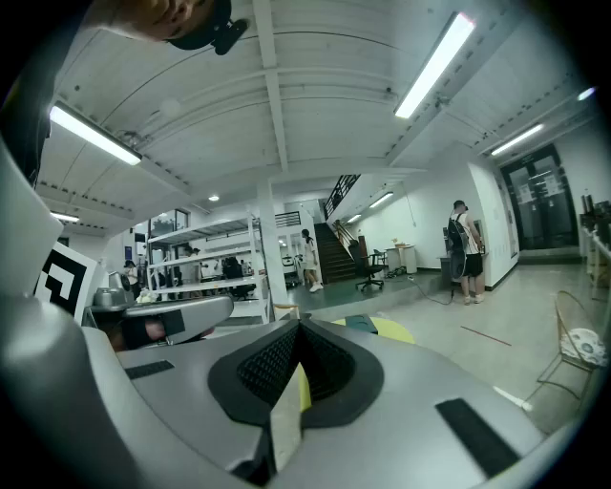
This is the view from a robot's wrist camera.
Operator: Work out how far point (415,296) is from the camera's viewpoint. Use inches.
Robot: ~86.4 inches
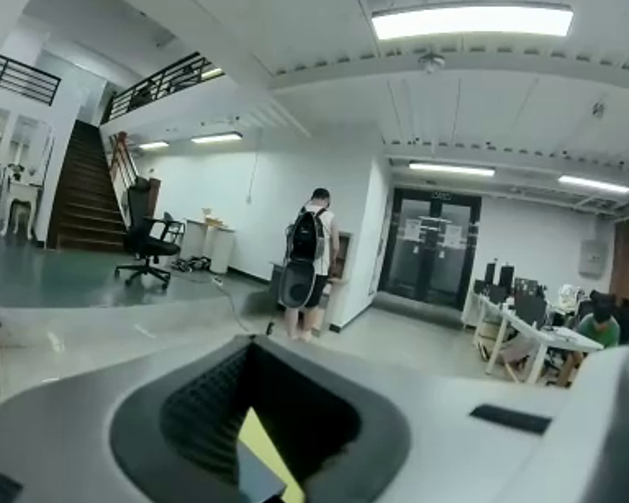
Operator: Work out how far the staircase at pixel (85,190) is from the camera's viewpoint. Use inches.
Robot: ~100.3 inches
